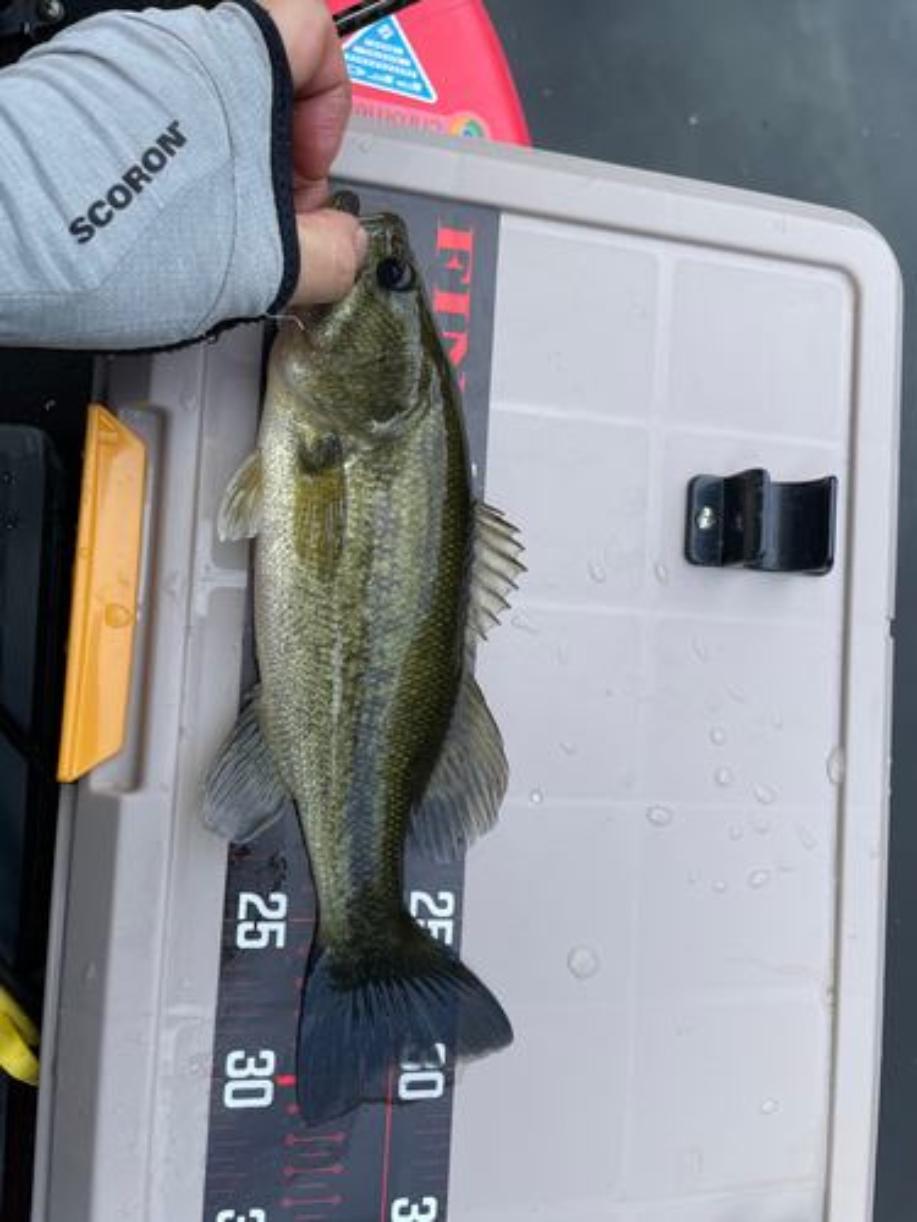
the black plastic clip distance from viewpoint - 50.3 cm
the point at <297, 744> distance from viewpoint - 46.2 cm
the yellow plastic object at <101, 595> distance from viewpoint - 45.7 cm
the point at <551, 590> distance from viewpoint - 50.4 cm
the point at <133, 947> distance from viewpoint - 45.9 cm
